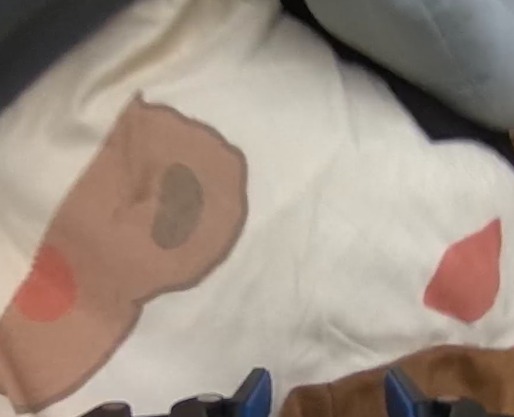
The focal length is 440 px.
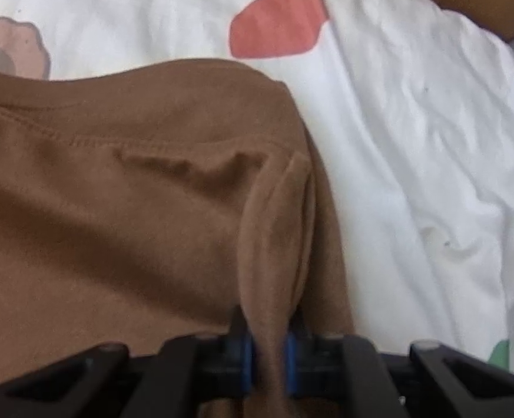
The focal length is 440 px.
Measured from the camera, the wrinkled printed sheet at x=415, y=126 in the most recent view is 24 cm away.
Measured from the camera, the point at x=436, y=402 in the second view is 7 cm away.
